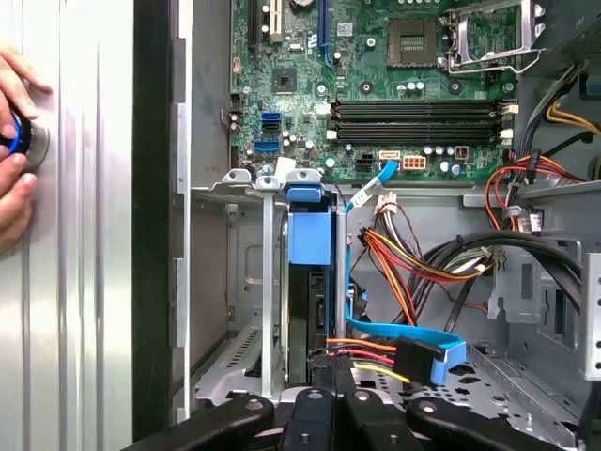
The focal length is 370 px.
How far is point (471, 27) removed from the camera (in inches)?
12.57

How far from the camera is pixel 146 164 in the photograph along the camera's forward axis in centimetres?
18.1

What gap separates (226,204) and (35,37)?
10.32 inches

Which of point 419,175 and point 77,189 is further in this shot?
point 77,189

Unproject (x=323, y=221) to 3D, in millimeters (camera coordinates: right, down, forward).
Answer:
(12, -5, 191)

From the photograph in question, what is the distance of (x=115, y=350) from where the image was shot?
37.2cm

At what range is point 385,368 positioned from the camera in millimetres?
187

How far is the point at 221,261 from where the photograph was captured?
1.090 ft

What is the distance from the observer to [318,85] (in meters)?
0.332

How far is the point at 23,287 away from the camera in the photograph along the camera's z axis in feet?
1.238

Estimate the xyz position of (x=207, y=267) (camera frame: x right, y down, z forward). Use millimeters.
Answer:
(-73, 29, 291)

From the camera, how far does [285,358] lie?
19.9 cm

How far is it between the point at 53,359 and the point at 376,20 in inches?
17.86

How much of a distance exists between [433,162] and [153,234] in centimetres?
24.4

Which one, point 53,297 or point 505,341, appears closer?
point 505,341

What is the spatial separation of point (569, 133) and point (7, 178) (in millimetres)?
505

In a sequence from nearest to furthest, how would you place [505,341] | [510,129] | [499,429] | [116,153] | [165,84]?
[499,429] < [165,84] < [510,129] < [505,341] < [116,153]

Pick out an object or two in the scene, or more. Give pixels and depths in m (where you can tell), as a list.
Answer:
- disk [308, 310]: 0.197 m
- light-blue cable [405, 332]
